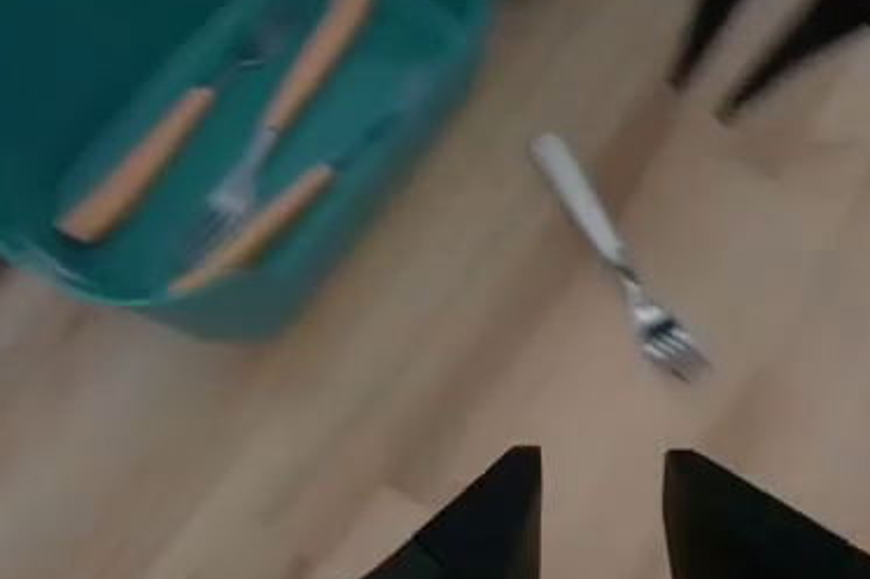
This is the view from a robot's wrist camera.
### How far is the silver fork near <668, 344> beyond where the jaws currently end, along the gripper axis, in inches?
11.8 in

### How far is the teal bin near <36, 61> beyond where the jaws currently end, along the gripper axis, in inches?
11.7 in

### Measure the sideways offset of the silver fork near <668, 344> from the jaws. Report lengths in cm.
Right by 5.6 cm

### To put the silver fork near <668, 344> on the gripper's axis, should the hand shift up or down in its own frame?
Down

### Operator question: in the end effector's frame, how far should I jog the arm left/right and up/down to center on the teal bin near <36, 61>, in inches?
Left by 10.3 in; up by 2.7 in

